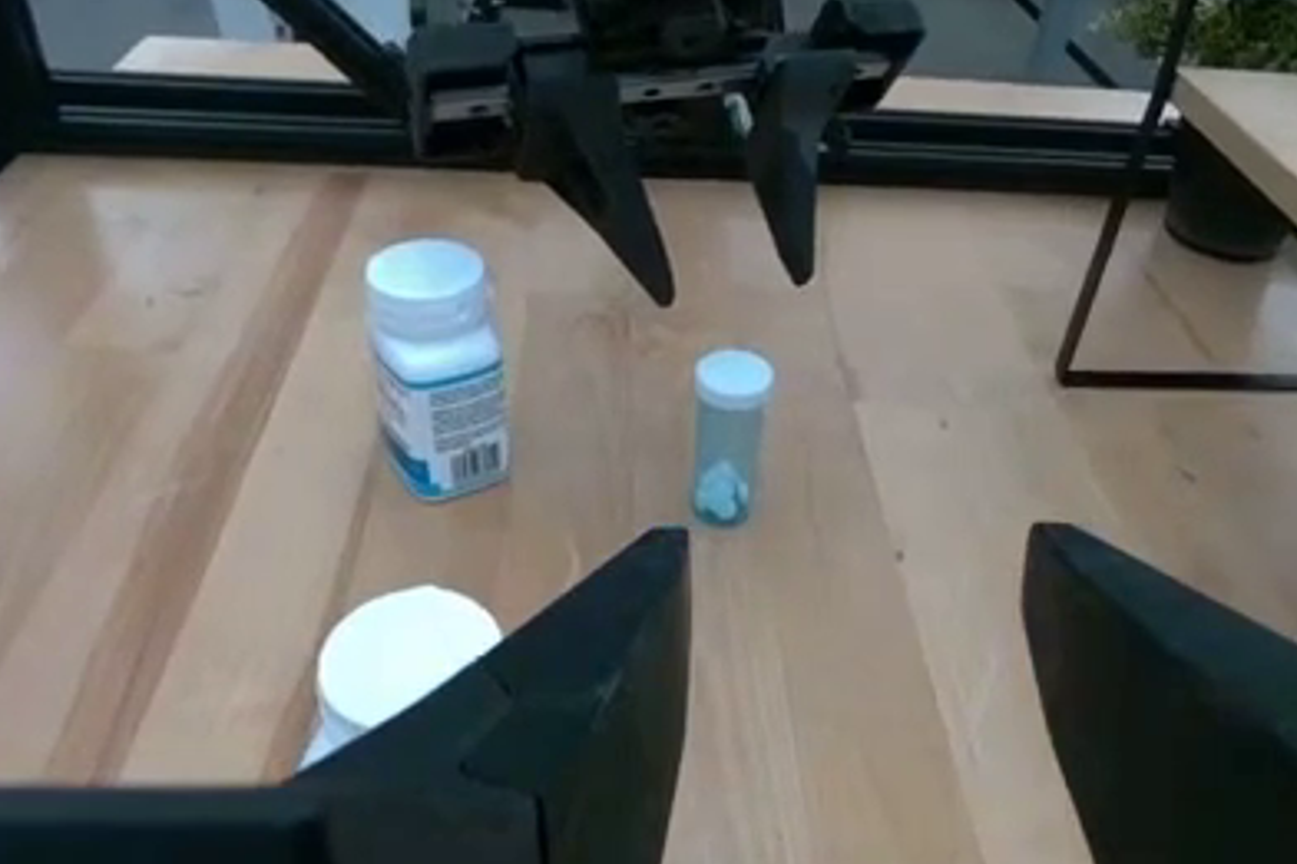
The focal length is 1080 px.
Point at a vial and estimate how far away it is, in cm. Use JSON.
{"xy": [736, 379], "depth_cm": 36.4}
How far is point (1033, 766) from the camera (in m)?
0.320
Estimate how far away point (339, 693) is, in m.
0.225
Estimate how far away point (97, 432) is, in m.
0.400
